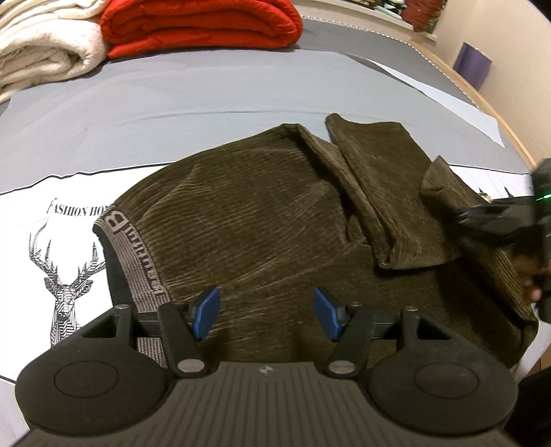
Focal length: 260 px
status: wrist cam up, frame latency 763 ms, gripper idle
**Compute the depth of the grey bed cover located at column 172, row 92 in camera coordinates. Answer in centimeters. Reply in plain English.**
Somewhere near 48.1 centimetres.

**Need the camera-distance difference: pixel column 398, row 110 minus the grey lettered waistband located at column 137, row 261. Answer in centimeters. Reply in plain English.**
30.7 centimetres farther.

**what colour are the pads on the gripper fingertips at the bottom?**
The fingertip pads are blue.

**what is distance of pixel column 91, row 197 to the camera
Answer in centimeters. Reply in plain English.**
32.1 centimetres or so.

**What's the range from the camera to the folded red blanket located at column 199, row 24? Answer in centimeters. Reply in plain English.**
I'd estimate 54.9 centimetres.

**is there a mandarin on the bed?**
No, no mandarin there.

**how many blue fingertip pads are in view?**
There are two blue fingertip pads.

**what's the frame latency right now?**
763 ms

